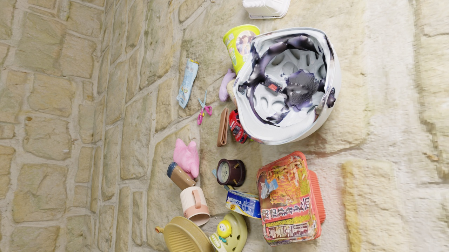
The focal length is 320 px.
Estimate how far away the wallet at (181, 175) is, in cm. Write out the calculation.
Endpoints: (170, 163), (193, 186)
Physical size ≈ 11.4 cm
Apparent size = √((193 − 170)² + (186 − 163)²) = 33 px
Depth = focal length × physical size / apparent size = 320 × 11.4 / 33 = 110.5 cm
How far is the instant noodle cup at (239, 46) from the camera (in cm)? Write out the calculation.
Endpoints: (257, 27), (234, 72)
Physical size ≈ 14.6 cm
Apparent size = √((257 − 234)² + (72 − 27)²) = 51 px
Depth = focal length × physical size / apparent size = 320 × 14.6 / 51 = 91.6 cm
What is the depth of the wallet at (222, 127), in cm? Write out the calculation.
Endpoints: (225, 107), (220, 146)
Physical size ≈ 12.4 cm
Apparent size = √((225 − 220)² + (146 − 107)²) = 39 px
Depth = focal length × physical size / apparent size = 320 × 12.4 / 39 = 101.7 cm
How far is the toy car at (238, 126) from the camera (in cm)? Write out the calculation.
Endpoints: (231, 111), (243, 143)
Physical size ≈ 10.0 cm
Apparent size = √((243 − 231)² + (143 − 111)²) = 34 px
Depth = focal length × physical size / apparent size = 320 × 10.0 / 34 = 94.1 cm
